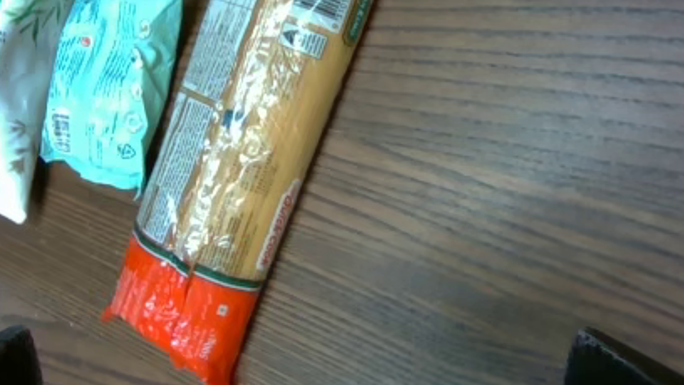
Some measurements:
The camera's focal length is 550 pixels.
farthest of the point at x=639, y=37 and the point at x=265, y=305:
The point at x=265, y=305
estimated depth of the point at x=560, y=14:
0.249 m
distance camera to the point at x=32, y=143:
0.332 m
